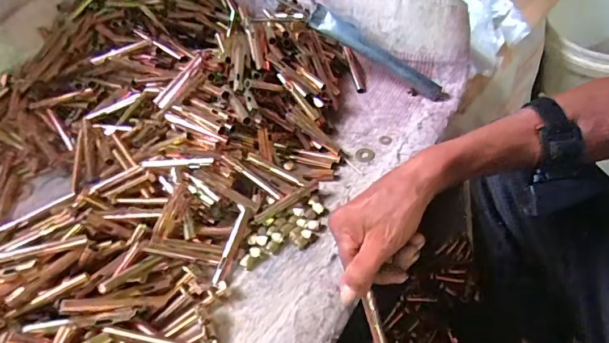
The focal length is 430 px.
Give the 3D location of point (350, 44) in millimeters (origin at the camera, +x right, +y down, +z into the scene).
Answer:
(70, -188, 633)

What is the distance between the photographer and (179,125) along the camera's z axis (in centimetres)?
54.7

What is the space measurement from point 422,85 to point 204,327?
1.403 feet

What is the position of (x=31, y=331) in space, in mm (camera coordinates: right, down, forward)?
(-231, 137, 417)

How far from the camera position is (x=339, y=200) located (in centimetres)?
53.1

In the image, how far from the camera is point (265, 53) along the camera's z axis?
63.0 cm

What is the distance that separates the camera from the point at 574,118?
1.171ft

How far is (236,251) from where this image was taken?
0.49m

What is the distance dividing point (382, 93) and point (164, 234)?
0.37 meters

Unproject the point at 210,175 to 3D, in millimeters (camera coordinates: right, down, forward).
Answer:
(-105, 4, 519)

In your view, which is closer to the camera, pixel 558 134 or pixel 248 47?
pixel 558 134

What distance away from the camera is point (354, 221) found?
36.8cm

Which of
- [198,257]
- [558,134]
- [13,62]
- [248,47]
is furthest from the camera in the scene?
[13,62]

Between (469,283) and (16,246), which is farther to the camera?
(469,283)

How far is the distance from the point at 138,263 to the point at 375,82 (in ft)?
1.37

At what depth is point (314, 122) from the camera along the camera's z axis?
0.59 m

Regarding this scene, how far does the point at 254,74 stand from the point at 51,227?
287mm

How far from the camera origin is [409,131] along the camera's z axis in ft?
1.91

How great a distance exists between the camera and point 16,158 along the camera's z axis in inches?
25.10

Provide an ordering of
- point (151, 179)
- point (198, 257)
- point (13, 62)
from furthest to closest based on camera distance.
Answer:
1. point (13, 62)
2. point (151, 179)
3. point (198, 257)

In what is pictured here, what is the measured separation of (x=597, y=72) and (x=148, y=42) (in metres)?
0.90
